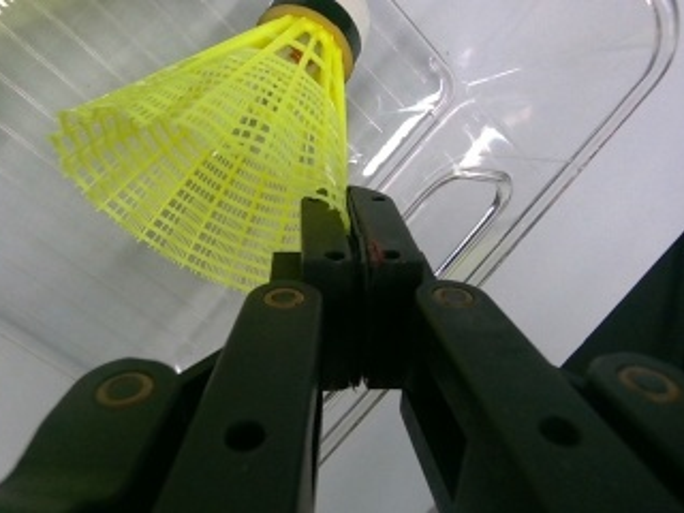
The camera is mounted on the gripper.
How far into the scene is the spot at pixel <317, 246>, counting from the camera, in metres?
Approximately 0.091 metres.
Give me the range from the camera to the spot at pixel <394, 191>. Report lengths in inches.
Looks like 6.2 inches.
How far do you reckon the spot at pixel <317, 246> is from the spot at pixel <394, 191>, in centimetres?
The distance is about 7.4 centimetres.
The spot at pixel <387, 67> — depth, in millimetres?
It's about 148 millimetres away.
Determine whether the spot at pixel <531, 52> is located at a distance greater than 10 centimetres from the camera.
yep
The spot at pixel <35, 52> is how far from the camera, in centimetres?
12.1 centimetres or so.
